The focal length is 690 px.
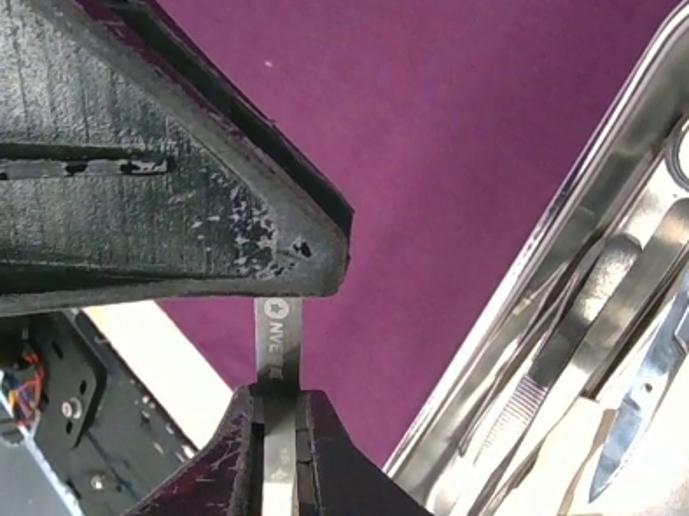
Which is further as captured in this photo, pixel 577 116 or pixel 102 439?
pixel 102 439

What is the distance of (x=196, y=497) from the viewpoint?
0.274 ft

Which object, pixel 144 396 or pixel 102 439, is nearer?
pixel 144 396

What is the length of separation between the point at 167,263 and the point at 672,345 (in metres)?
0.172

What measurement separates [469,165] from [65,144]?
181 mm

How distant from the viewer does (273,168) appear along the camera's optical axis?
117mm

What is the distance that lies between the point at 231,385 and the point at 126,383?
9.7 centimetres

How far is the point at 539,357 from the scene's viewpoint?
24.5cm

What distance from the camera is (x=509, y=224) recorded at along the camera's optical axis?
255 mm

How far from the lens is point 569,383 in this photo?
0.783 ft

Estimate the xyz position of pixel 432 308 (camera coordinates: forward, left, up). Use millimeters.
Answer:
(276, -35, -21)

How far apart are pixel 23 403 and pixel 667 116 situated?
43.4 cm

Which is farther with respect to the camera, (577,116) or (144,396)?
(144,396)

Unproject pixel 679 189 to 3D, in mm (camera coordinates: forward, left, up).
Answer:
(220, -104, 21)

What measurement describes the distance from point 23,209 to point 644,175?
18.9 centimetres

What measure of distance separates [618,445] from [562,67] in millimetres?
129

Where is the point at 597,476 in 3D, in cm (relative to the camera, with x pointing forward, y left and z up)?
(23.5, -8.7, -7.5)

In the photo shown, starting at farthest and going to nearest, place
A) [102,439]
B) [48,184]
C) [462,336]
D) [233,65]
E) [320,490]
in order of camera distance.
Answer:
[102,439] > [233,65] > [462,336] > [48,184] > [320,490]

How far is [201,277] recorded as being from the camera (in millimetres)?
120

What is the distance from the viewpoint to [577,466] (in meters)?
0.238

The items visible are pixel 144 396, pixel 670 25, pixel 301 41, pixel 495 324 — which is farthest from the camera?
pixel 144 396

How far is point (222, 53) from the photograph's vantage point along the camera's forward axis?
339 mm

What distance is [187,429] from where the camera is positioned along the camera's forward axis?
0.376m
